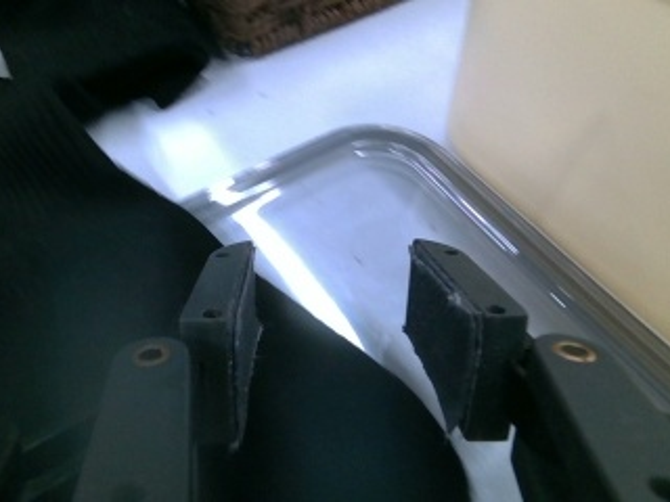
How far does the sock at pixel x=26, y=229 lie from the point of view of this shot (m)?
Approximately 0.120 metres.
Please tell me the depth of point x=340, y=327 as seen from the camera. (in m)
Approximately 0.127 metres.
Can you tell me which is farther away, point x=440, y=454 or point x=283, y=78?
Point x=283, y=78.
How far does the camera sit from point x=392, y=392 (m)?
Approximately 0.095 metres.
